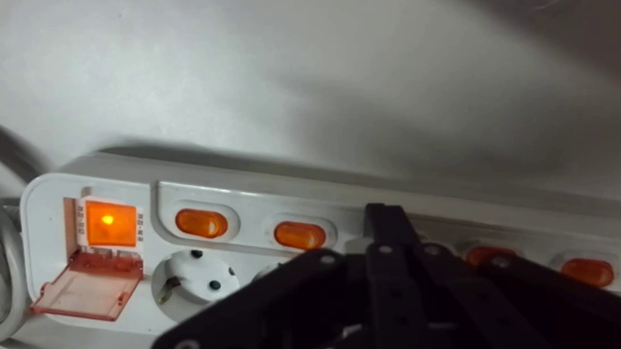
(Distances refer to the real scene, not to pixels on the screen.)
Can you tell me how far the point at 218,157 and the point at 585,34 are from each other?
0.176m

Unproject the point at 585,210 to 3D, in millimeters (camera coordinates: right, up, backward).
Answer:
(138, -18, -208)

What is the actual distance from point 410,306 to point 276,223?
3.66 inches

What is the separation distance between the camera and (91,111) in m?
0.201

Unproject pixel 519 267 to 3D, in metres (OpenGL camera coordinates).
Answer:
(0.059, -0.026, -0.117)

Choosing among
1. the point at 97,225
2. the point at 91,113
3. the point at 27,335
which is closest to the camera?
the point at 97,225

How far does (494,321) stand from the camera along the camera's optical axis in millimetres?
89

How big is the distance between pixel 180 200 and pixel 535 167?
168 millimetres

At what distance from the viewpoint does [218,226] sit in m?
0.176

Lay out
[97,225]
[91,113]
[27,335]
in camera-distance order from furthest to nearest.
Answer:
1. [27,335]
2. [91,113]
3. [97,225]

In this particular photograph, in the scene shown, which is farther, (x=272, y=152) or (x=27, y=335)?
(x=27, y=335)

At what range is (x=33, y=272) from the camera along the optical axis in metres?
0.182

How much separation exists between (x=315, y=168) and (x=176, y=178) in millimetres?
66

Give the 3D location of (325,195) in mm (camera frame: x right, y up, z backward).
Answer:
(7, -9, -184)

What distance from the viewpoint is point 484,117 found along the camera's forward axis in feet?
0.647

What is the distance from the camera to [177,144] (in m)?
0.205

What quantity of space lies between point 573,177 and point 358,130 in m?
0.108

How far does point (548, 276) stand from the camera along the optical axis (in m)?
0.113

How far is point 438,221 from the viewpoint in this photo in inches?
7.05

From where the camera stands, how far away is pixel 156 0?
0.609ft

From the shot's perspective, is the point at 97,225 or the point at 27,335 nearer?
the point at 97,225
